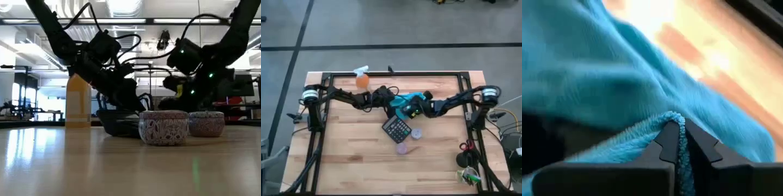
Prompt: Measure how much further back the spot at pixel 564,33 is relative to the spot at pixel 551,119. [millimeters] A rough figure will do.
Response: 21

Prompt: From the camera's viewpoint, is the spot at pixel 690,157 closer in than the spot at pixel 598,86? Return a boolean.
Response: True

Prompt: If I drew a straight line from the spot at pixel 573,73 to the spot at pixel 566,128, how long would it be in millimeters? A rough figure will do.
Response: 38

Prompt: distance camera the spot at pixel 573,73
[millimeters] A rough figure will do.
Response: 128

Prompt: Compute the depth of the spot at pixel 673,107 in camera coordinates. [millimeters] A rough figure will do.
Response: 130

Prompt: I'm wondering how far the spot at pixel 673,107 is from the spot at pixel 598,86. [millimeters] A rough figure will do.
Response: 56

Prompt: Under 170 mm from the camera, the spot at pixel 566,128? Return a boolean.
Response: True

